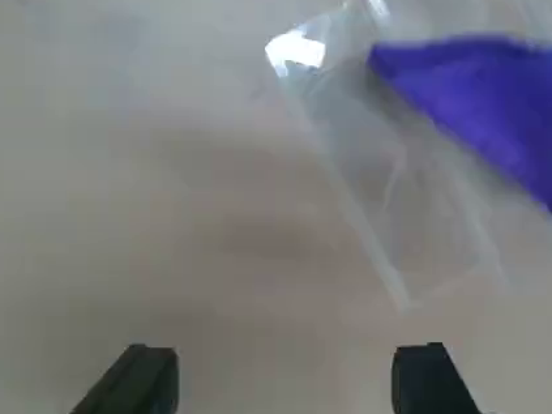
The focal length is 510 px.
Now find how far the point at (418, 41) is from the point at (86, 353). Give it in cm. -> They're about 45 centimetres apart.
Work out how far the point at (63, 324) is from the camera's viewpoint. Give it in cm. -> About 52 centimetres.
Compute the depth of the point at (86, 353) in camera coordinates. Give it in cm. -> 53 centimetres.
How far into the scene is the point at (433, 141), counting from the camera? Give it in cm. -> Around 49 centimetres.
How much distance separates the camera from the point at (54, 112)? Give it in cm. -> Its depth is about 47 centimetres.
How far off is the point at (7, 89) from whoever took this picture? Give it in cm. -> About 46 centimetres.
